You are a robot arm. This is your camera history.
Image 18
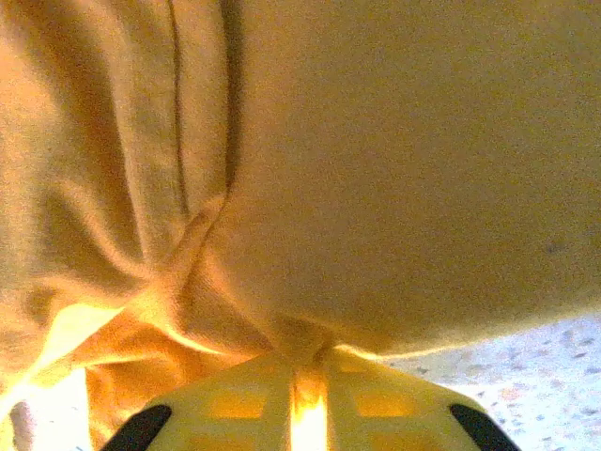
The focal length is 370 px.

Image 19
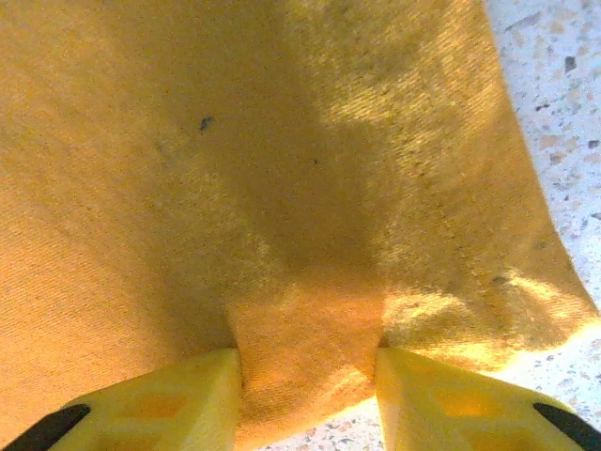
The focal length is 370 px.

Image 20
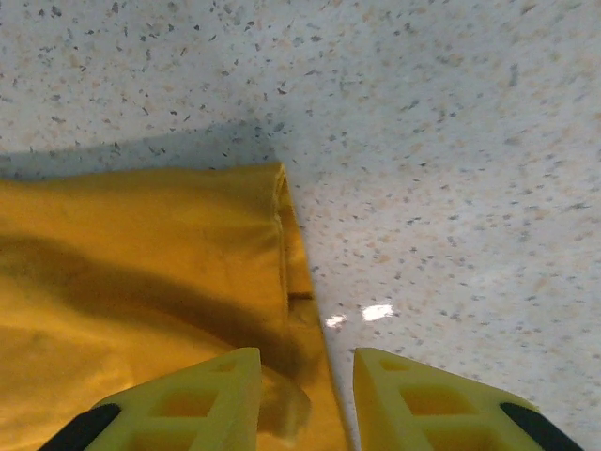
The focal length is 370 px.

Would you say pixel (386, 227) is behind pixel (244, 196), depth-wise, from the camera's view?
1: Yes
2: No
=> 1
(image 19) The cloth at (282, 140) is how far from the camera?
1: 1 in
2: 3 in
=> 2
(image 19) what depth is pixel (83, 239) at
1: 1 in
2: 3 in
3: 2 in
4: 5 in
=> 2
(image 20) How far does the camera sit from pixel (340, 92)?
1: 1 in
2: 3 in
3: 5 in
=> 3
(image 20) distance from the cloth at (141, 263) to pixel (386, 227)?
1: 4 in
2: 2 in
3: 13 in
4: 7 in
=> 1
